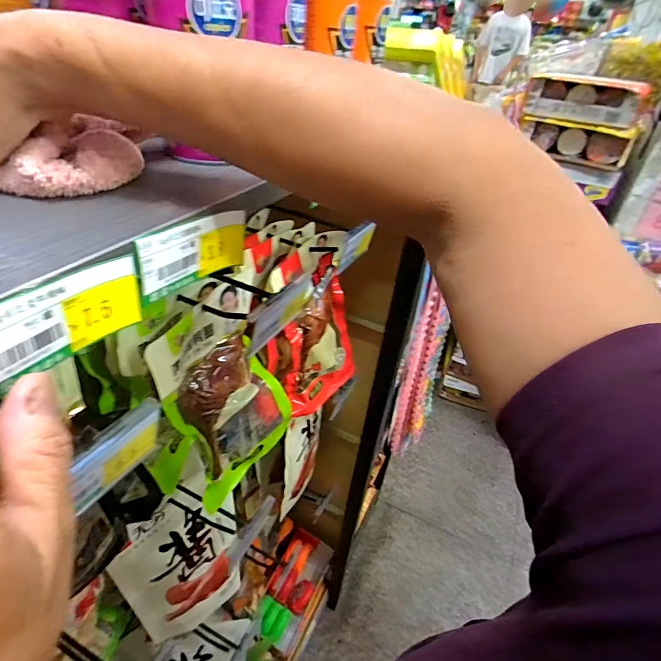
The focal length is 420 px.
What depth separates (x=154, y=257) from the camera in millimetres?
208

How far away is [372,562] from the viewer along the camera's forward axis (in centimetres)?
130.6

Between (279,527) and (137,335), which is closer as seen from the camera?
(137,335)

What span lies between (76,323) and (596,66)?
2.120 m

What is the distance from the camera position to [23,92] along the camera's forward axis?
0.627 ft

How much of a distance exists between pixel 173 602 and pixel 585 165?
60.29 inches

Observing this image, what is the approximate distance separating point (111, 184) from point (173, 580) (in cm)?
52.1

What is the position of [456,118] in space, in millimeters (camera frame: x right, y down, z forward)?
(55, -92, 181)

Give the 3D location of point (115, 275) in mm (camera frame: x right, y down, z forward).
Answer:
(-99, -25, 192)

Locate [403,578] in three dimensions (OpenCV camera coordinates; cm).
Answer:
(22.4, 75.5, 126.7)

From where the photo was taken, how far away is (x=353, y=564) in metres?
1.298

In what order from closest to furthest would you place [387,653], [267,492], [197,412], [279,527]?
1. [197,412]
2. [267,492]
3. [279,527]
4. [387,653]

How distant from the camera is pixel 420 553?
133.6 centimetres

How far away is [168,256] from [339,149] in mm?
105

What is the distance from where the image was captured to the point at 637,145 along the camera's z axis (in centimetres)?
134.0

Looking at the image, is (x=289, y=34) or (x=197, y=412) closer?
(x=289, y=34)

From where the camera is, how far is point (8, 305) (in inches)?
6.09

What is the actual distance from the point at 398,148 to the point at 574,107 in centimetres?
143.7

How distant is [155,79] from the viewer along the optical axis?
0.185 m

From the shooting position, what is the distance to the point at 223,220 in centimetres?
24.8

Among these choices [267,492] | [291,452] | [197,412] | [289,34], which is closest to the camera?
[289,34]

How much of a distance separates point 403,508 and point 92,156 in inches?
58.45

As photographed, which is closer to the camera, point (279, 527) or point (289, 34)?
point (289, 34)
